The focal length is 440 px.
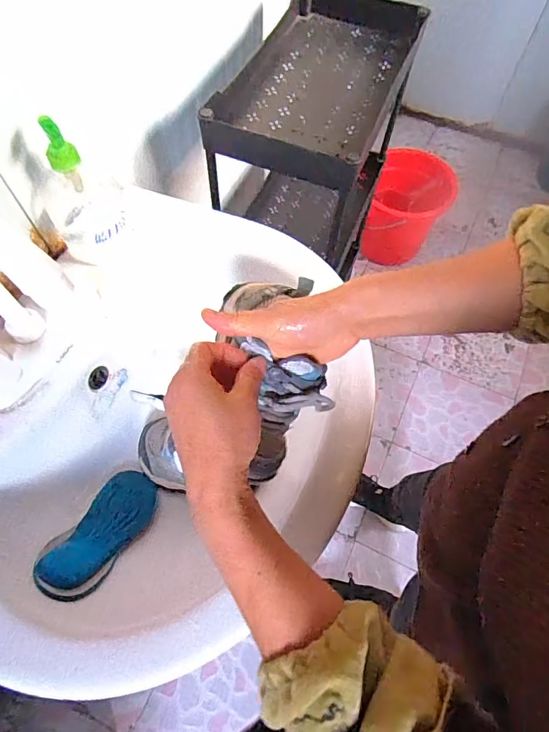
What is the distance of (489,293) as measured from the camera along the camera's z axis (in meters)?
0.30

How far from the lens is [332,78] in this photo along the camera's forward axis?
68.5 cm

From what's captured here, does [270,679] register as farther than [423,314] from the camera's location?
No

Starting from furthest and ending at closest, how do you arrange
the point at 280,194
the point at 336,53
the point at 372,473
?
1. the point at 372,473
2. the point at 280,194
3. the point at 336,53

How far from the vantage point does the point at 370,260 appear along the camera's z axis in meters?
1.51

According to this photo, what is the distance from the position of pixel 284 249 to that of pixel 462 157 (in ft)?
5.32

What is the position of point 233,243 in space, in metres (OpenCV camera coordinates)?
(-0.054, -0.161, 0.582)

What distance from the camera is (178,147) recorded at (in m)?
0.69

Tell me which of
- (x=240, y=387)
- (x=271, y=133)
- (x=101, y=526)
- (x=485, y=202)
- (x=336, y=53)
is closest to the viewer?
(x=240, y=387)

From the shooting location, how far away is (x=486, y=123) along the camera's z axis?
1.74 meters

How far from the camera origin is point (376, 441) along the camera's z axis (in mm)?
1227

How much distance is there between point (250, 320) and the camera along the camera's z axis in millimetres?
321

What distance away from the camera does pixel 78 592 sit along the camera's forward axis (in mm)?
407

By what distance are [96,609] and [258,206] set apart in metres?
0.77

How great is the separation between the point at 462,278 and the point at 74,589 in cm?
42.8

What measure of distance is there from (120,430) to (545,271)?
1.554ft

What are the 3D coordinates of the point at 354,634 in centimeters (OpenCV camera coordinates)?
(4.2, 14.0, 23.1)

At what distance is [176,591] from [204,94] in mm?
729

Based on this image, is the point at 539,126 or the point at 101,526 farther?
the point at 539,126

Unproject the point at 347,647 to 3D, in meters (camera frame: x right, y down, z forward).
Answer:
(0.037, 0.143, 0.223)

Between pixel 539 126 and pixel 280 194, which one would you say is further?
pixel 539 126

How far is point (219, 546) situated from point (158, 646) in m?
0.16

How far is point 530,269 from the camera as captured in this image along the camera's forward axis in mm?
276
